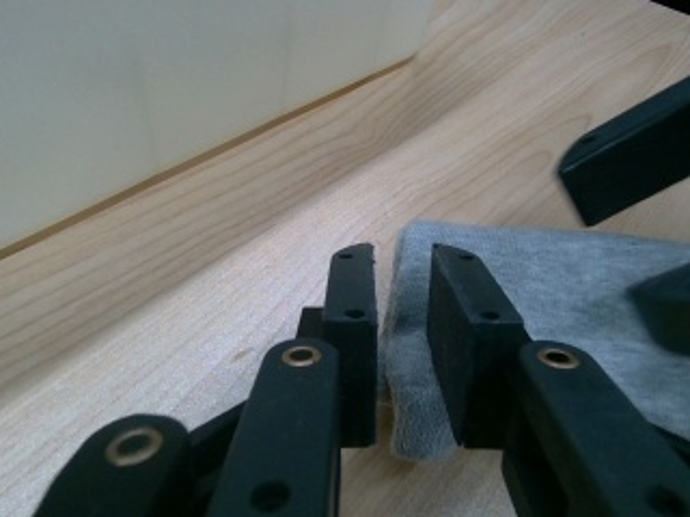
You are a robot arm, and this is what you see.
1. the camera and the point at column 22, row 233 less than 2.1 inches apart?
no
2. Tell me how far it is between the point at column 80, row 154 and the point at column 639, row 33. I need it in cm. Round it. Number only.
36
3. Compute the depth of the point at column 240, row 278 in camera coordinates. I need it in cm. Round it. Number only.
14
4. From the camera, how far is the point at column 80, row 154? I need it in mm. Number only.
131
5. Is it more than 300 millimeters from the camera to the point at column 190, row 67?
no
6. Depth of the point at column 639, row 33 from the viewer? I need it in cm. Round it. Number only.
32
